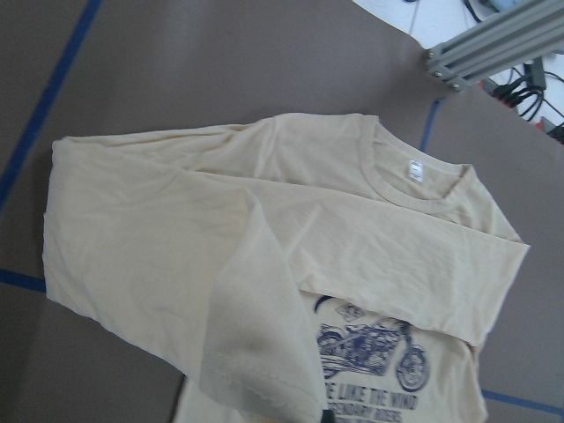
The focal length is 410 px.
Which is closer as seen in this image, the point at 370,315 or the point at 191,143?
the point at 191,143

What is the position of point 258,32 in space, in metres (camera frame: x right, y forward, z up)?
(-0.025, 0.431, 0.191)

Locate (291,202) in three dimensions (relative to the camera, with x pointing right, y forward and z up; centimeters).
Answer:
(0.9, 43.4, 1.2)

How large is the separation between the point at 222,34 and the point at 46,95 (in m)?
0.17

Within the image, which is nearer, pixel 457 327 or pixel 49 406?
pixel 49 406

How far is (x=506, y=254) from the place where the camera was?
0.57m

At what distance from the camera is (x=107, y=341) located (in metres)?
0.35

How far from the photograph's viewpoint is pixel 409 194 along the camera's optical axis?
0.51 m

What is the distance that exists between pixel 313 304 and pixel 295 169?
0.476 feet

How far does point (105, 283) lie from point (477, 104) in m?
0.53

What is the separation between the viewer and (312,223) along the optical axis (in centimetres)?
44.4

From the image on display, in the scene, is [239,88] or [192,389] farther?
[239,88]

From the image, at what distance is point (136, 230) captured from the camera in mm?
347

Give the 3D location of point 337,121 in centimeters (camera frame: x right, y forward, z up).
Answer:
(6.2, 46.6, 10.6)

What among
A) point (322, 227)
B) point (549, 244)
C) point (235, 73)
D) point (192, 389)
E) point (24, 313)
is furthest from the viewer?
point (549, 244)

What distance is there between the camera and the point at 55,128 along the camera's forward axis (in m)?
0.34

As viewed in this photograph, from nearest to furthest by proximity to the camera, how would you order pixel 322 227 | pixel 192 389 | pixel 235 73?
pixel 192 389 < pixel 235 73 < pixel 322 227

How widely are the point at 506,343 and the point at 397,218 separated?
0.835ft

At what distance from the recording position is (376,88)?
1.628ft

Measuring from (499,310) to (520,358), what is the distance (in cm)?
9.4

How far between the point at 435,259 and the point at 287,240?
210mm

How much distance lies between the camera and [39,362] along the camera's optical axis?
1.067ft

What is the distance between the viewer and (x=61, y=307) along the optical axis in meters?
0.33
